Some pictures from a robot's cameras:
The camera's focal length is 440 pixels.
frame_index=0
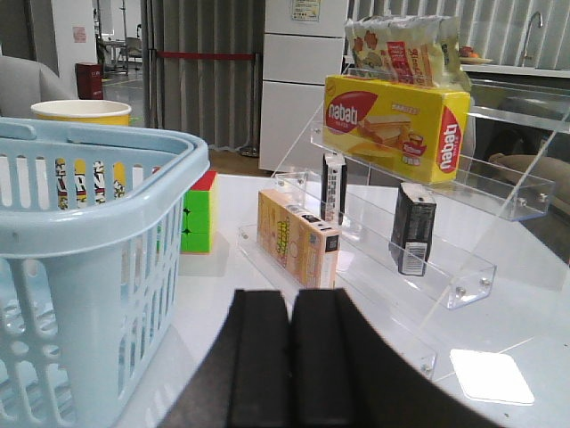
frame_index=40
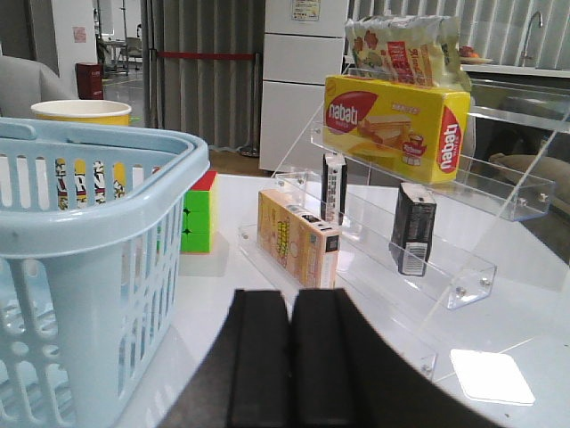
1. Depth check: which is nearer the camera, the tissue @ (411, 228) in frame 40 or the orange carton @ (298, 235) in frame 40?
tissue
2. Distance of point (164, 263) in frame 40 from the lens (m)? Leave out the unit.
0.365
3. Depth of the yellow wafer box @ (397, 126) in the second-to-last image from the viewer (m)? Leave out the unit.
0.467
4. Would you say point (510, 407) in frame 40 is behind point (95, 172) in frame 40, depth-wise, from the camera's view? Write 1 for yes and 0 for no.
0
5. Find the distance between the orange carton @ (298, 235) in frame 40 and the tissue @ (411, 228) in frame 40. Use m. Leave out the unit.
0.146
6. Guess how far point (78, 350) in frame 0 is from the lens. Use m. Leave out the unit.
0.268
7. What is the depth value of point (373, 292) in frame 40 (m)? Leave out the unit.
0.523
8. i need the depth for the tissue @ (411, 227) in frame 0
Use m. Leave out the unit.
0.391
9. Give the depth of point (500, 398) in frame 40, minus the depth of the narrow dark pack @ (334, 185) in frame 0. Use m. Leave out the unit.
-0.120
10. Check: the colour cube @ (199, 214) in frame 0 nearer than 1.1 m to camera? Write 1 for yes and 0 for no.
1
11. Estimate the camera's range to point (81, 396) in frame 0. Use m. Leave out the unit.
0.286
